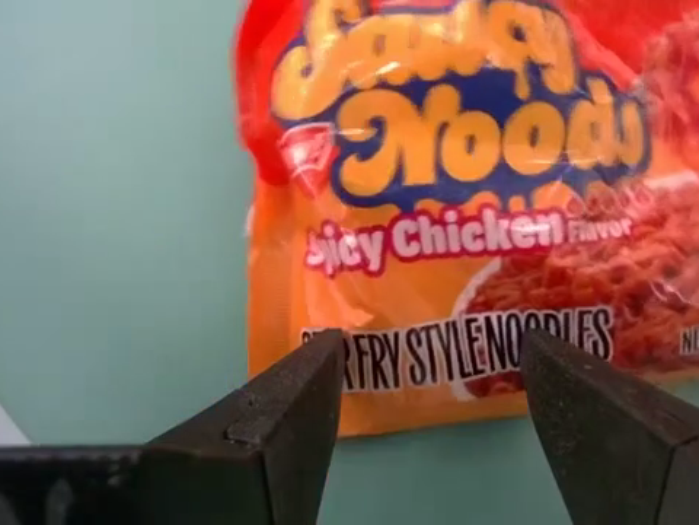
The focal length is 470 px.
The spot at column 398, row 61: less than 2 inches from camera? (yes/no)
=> No.
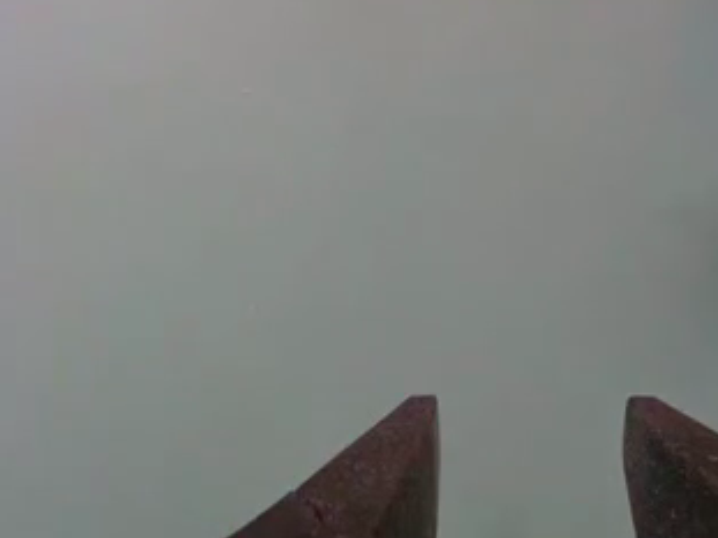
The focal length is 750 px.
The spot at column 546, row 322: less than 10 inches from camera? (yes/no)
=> Yes.
